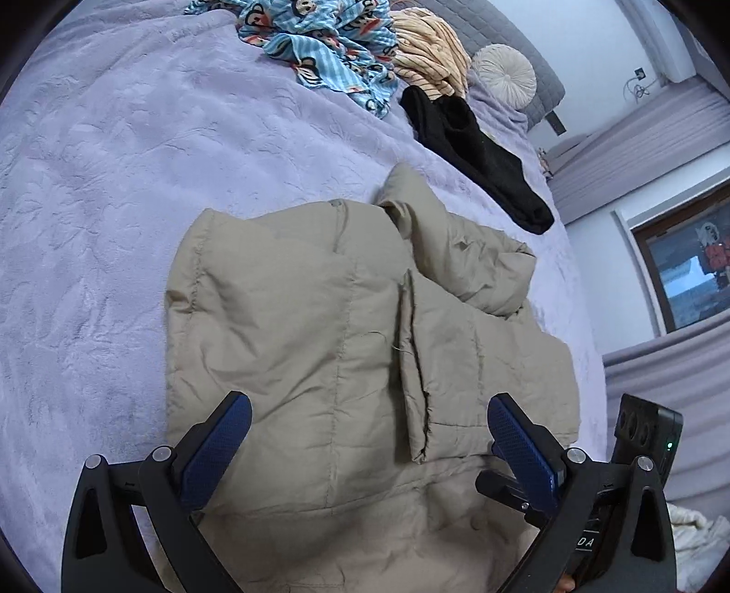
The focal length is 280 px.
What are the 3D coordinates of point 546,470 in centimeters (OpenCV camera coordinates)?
(5.0, 4.7, 5.5)

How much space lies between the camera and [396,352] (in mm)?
192

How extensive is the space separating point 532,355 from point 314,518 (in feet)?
0.959

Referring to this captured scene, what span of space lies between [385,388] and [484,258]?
20.6 centimetres

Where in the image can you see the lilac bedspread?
(99,218)

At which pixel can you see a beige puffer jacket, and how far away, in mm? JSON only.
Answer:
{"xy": [320, 346], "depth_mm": 160}

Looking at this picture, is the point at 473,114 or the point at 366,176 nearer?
the point at 366,176

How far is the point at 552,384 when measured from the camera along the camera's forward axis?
0.301 metres

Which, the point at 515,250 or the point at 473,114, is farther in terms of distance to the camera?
the point at 473,114

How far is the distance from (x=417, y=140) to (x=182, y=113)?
1.257ft

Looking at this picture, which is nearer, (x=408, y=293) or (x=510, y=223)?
(x=408, y=293)

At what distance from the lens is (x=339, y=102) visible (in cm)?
32.8

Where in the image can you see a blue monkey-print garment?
(333, 49)

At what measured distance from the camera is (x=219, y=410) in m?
0.084

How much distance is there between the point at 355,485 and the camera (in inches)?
5.70

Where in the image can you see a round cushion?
[502,74]

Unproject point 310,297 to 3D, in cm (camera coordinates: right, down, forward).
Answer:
(-3.2, 0.1, 16.2)

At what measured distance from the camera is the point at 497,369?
0.803 feet

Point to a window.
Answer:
[686, 265]

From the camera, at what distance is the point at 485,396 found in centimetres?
22.0

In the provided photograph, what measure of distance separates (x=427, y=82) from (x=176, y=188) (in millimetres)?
721

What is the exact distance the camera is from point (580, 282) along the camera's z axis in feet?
2.602
